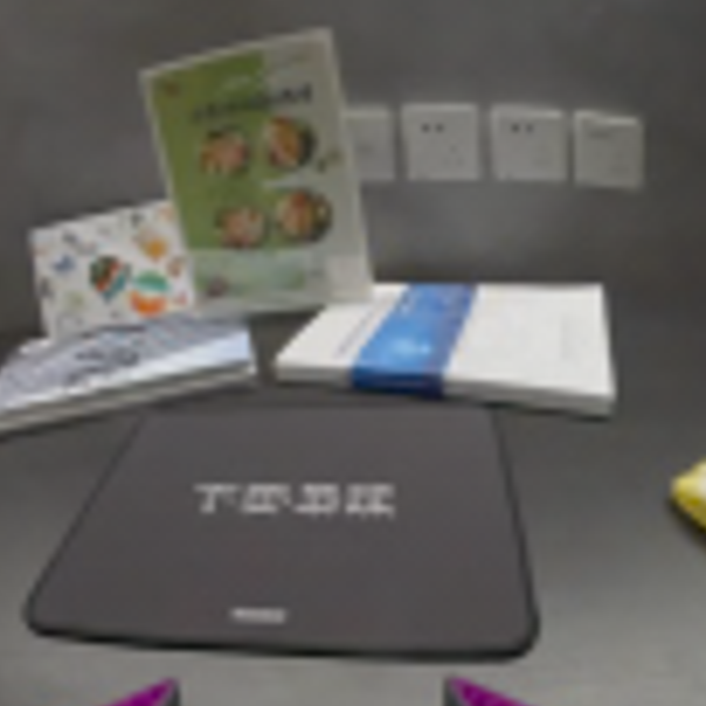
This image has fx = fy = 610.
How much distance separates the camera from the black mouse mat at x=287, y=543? 35.1 centimetres
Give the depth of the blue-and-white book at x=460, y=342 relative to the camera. 56.1 centimetres
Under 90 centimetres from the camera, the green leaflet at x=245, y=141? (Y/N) Y
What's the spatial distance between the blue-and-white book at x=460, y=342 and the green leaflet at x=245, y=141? 31.4 centimetres
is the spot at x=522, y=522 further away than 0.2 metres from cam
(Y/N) Y
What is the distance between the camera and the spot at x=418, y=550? 33.9 centimetres
